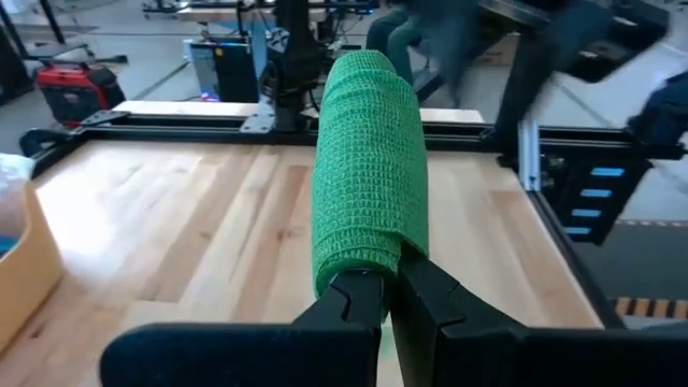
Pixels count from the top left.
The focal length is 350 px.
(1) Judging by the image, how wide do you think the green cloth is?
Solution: Around 1.3 inches
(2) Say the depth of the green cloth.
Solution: Around 3.9 inches
